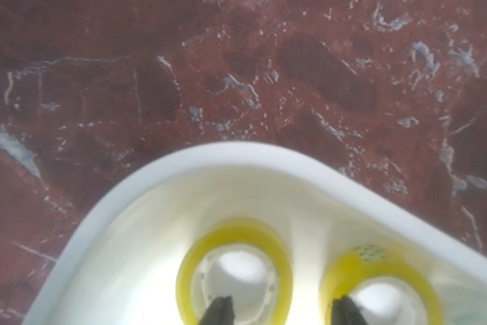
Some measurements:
finger-to-yellow tape roll near (262, 240) gap = 3.7 centimeters
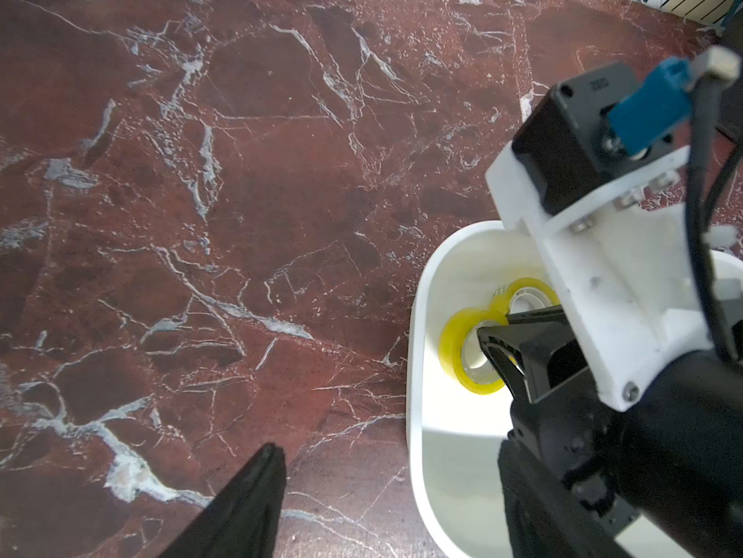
finger-to-yellow-tinted roll near (473, 373) gap = 12.3 centimeters
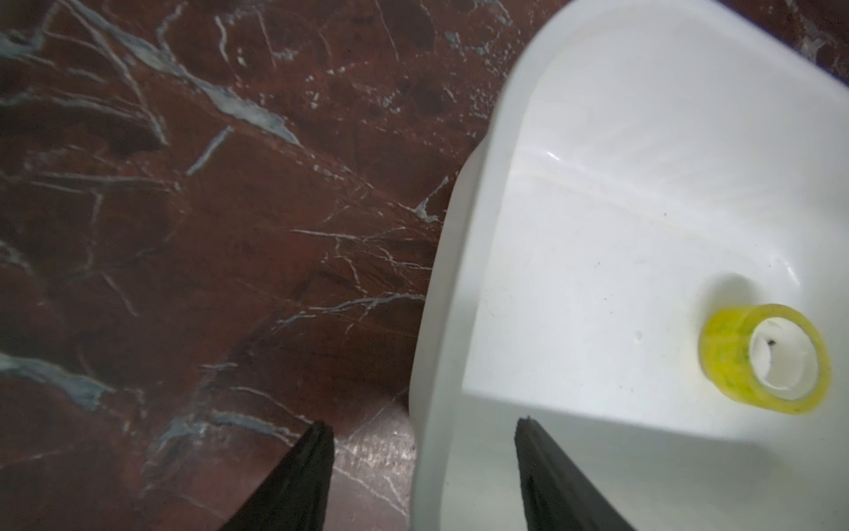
finger-to-yellow-tinted roll gap = 18.4 centimeters
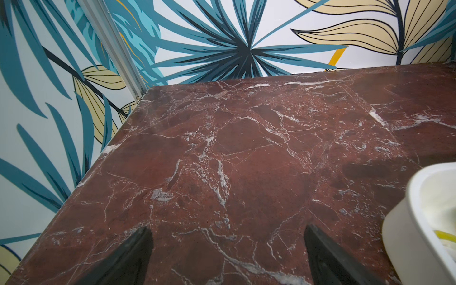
finger-to-white storage box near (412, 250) gap = 13.3 centimeters
